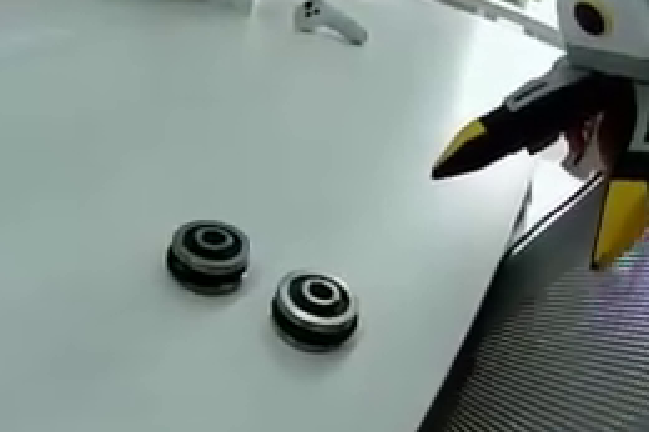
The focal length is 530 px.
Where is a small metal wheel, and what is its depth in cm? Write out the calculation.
Location: (315, 305)
Edge pixels: (272, 305), (358, 317)
Apparent span = √((358 - 272)² + (317 - 305)²) = 87 px
Physical span ≈ 4.3 cm
Distance from the camera = focal length × physical span / apparent span = 530 × 4.3 / 87 = 26.2 cm
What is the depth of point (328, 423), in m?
0.216
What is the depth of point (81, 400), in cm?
19.8
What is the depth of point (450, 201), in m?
0.419
